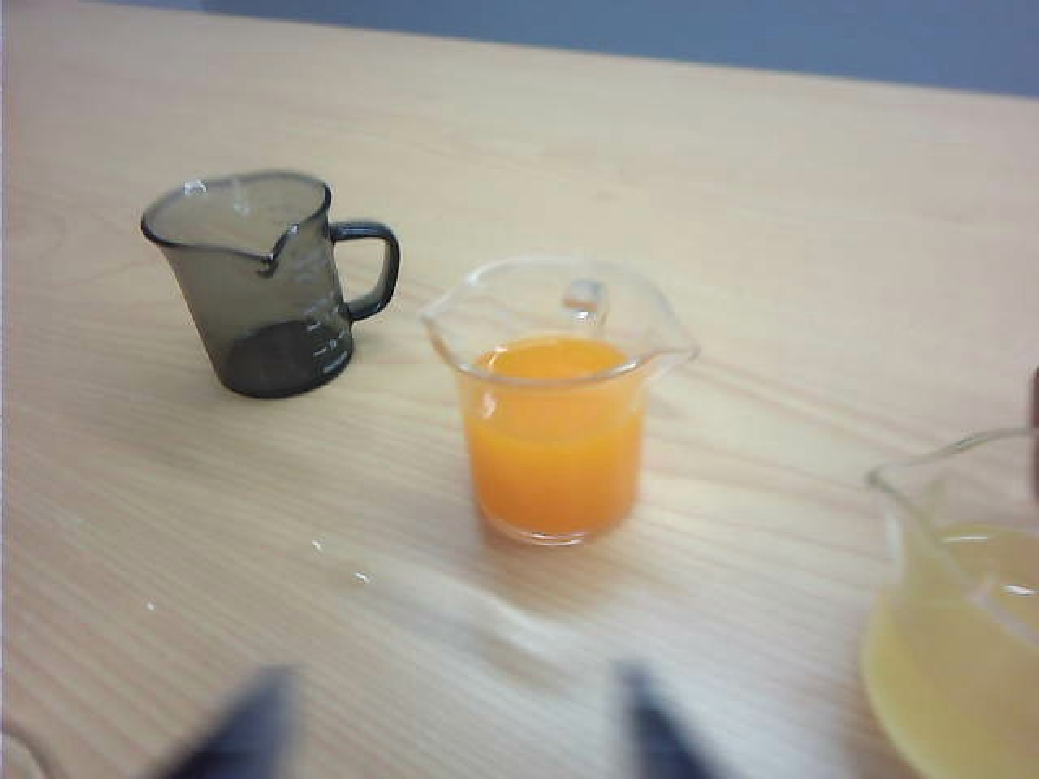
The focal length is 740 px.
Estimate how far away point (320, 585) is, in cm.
19.7
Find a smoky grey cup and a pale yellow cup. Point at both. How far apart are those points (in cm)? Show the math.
Smoky grey cup: at (267, 284), depth ≈ 23.0 cm
Pale yellow cup: at (960, 601), depth ≈ 17.3 cm
Gap in the image plane ≈ 20.0 cm
Depth gap = 23.0 - 17.3 = 5.7 cm
Distance = √(gap in the image plane² + depth gap²) = √(20.0² + 5.7²) = 20.8 cm
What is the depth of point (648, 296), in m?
0.303
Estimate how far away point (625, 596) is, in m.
0.190
